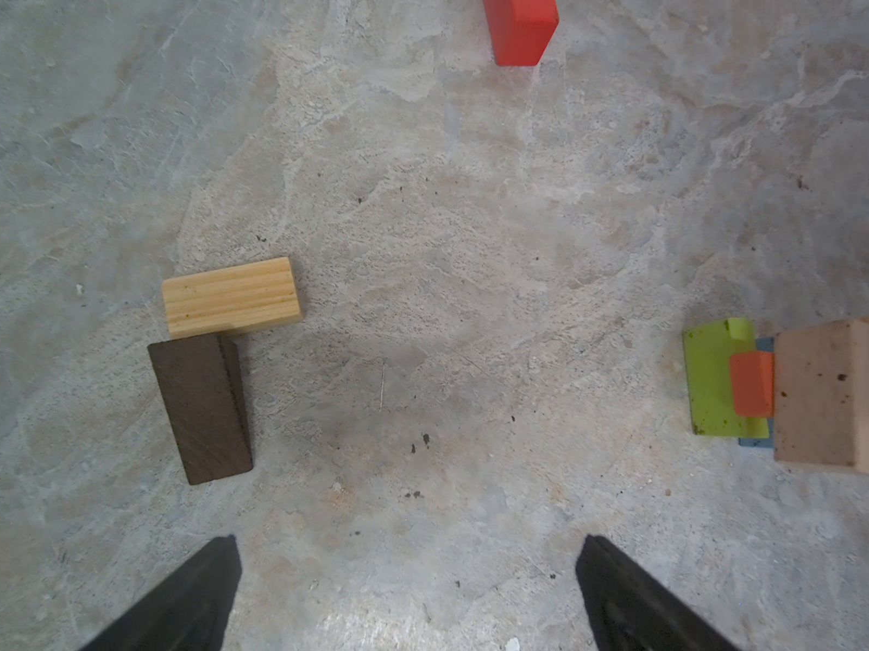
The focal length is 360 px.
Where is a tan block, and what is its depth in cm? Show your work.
Pixel: (231, 298)
Opposite edges: (225, 268), (237, 330)
Apparent size = √((237 − 225)² + (330 − 268)²) = 63 px
Physical size ≈ 3.0 cm
Depth = focal length × physical size ÷ apparent size = 360 × 3.0 ÷ 63 = 17.1 cm
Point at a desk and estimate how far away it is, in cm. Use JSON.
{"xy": [470, 225], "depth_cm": 21.9}
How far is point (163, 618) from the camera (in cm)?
6.7
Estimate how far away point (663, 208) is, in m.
0.24
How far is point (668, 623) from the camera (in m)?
0.07
